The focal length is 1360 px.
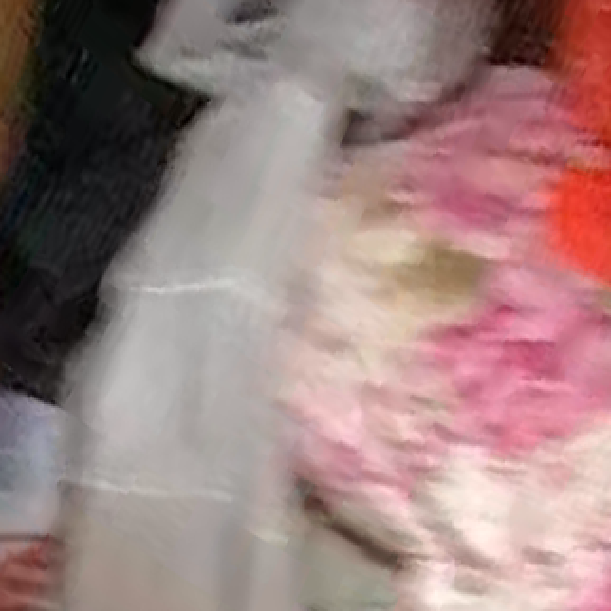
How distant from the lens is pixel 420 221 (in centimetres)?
62.0

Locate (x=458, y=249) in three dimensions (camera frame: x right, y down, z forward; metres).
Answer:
(0.067, -0.024, 0.604)

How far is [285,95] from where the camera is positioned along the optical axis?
72.1 cm

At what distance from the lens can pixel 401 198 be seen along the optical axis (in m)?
0.629

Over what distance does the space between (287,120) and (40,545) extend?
27.8 centimetres

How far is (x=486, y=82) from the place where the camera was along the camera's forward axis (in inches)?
27.60

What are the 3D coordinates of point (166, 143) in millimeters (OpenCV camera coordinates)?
(-75, -87, 733)

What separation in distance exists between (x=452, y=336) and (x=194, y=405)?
13.7 centimetres

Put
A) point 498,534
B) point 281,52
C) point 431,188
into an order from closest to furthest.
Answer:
point 498,534 → point 431,188 → point 281,52

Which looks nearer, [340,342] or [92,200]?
[340,342]

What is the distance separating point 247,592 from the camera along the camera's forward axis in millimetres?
656

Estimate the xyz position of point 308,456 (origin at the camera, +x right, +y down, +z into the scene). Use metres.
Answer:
(0.001, 0.070, 0.624)

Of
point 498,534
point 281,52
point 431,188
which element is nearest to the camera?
point 498,534

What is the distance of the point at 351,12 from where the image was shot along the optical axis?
67.9 cm

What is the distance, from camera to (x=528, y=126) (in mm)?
660

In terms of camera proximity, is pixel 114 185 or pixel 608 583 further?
pixel 114 185

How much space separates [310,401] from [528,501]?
10.6 cm

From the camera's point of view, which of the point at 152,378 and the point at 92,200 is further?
the point at 92,200

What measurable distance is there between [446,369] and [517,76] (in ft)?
0.600

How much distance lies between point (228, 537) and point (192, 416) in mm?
62

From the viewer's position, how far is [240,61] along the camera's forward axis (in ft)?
2.448

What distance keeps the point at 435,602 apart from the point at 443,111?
235mm

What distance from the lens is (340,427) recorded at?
60.4cm
